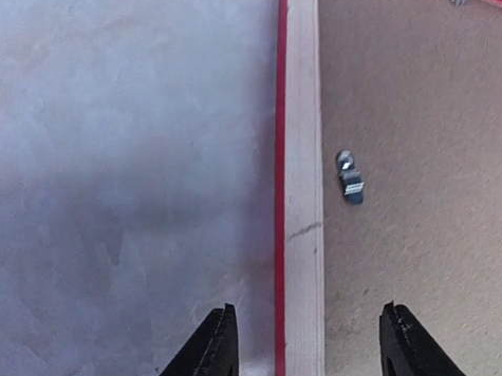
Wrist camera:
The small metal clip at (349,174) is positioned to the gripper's right.
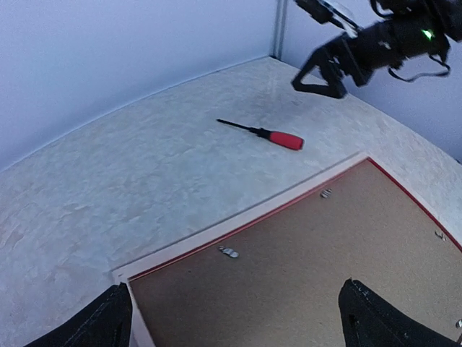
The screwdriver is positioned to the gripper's right.
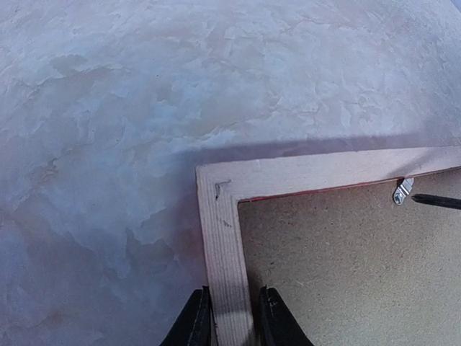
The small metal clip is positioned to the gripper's right.
